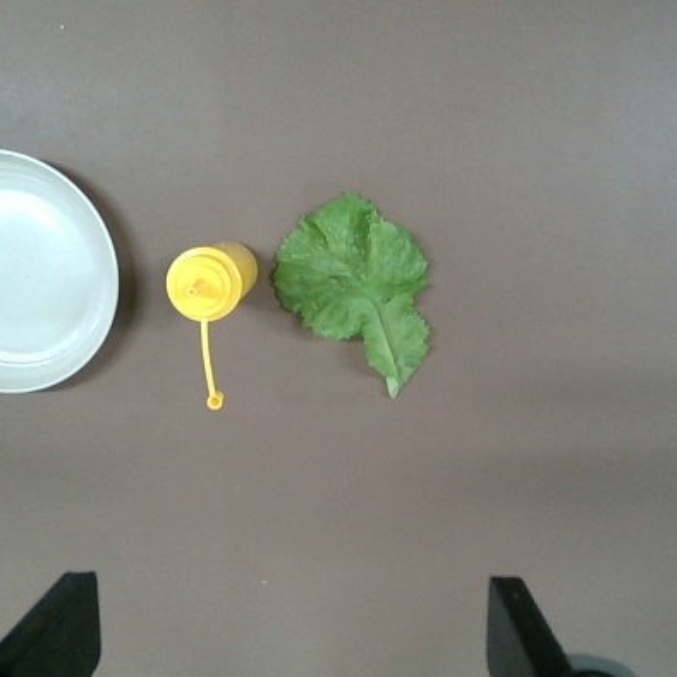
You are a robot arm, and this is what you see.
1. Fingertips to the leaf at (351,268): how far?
40.2 cm
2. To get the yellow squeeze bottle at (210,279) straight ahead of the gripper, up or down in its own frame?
up
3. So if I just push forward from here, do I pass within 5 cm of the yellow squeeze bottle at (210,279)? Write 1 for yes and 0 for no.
0
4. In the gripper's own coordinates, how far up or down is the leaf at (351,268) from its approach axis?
up: 8.1 cm
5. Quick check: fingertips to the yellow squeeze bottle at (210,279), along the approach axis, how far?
25.6 cm
